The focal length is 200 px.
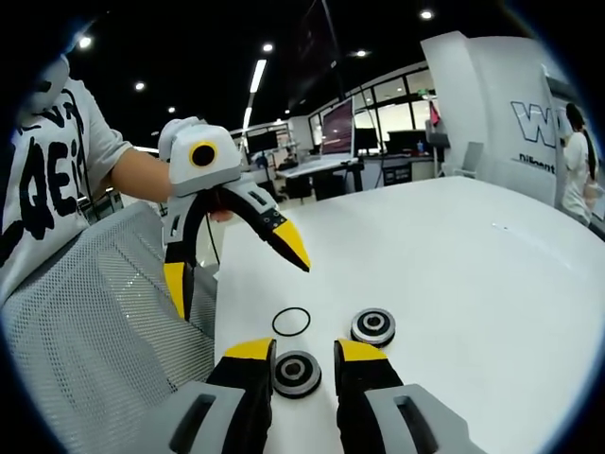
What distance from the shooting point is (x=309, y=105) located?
3.960 m

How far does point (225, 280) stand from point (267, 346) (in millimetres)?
237

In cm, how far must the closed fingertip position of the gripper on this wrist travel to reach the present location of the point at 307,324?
7.8

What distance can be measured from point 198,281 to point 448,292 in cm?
35.5

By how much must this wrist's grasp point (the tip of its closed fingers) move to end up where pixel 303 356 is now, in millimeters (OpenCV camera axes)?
(-5, 35, 25)

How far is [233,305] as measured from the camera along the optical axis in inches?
9.70

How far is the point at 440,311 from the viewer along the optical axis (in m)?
0.170

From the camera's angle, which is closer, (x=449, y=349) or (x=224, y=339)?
(x=449, y=349)

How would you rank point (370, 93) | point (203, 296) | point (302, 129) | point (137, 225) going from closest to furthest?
point (137, 225), point (203, 296), point (370, 93), point (302, 129)

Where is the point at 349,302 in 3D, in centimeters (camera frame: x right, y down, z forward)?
(5.1, 7.0, 21.9)

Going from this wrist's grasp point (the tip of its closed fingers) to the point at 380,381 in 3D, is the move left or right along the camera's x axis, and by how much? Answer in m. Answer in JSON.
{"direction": "right", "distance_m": 0.025}

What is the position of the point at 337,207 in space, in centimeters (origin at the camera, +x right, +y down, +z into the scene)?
(8.8, -8.8, 52.6)

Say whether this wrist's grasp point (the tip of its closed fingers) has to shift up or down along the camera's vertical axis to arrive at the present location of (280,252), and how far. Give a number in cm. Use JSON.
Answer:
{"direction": "up", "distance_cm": 5.2}

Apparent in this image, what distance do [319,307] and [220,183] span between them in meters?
0.175

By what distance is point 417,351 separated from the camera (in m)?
0.140

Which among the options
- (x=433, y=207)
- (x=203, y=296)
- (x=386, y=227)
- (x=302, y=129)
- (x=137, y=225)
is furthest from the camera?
(x=302, y=129)

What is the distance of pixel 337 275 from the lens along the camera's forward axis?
26.7 cm

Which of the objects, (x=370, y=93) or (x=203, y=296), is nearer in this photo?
(x=203, y=296)

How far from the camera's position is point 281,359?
14.9 centimetres

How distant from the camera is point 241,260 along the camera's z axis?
0.354 m

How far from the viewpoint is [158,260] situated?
22.0 cm

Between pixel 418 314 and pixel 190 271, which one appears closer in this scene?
pixel 190 271

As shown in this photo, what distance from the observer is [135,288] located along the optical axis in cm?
16.0

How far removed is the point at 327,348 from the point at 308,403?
0.191 feet

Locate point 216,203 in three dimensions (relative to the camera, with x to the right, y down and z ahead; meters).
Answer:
(-0.103, -0.043, 0.217)

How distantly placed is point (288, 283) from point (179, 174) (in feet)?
0.636

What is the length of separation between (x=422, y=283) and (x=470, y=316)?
79mm
